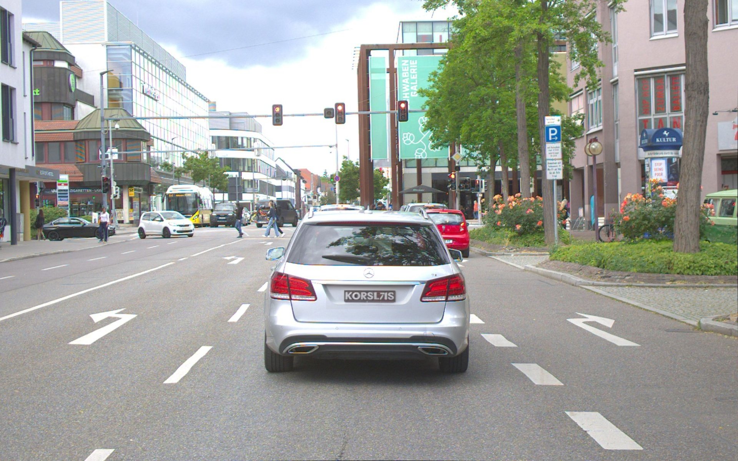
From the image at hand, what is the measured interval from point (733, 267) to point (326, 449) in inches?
704

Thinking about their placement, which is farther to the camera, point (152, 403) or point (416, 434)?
point (152, 403)

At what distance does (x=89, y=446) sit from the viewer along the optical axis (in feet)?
27.8

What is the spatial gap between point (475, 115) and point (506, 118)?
3128 millimetres

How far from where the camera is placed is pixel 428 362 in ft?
35.4

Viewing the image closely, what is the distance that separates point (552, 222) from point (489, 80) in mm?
10225

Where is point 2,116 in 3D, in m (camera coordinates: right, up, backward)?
(-14.58, 4.33, -52.77)

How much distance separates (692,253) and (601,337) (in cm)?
1049

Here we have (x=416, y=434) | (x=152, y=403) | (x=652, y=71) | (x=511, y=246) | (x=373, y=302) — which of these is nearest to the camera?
(x=416, y=434)

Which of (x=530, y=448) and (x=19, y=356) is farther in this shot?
(x=19, y=356)

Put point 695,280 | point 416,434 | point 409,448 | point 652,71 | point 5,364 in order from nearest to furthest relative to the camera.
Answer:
point 409,448 → point 416,434 → point 5,364 → point 695,280 → point 652,71

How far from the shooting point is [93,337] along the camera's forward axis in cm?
1495

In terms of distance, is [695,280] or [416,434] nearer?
[416,434]

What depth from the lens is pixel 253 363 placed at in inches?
511

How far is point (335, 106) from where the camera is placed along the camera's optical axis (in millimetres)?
63749

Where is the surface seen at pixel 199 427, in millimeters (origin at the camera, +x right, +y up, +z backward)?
(-1158, -1390, -9143)

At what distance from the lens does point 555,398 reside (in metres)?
10.5

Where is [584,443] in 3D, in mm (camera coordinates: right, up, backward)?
(1409, -1399, -8511)

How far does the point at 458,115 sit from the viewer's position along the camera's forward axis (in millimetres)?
53757

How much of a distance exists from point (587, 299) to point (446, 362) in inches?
464

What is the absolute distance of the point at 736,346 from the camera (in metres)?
14.5

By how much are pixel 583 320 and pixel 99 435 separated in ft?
33.9

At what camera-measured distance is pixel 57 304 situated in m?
20.1
